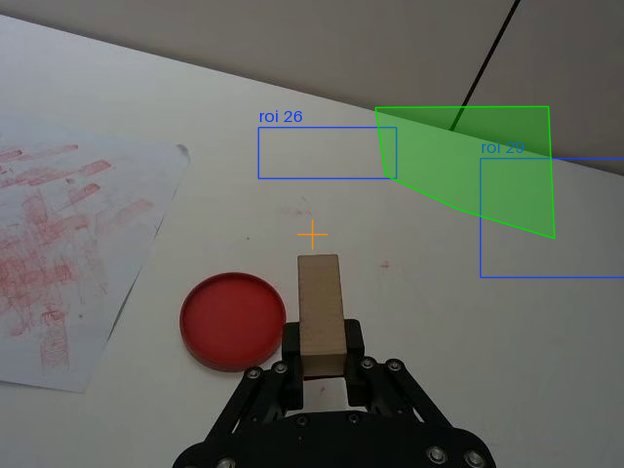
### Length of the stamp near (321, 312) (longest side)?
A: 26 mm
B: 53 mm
B

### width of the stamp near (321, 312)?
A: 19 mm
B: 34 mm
A

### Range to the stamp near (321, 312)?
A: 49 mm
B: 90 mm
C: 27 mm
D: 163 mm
D

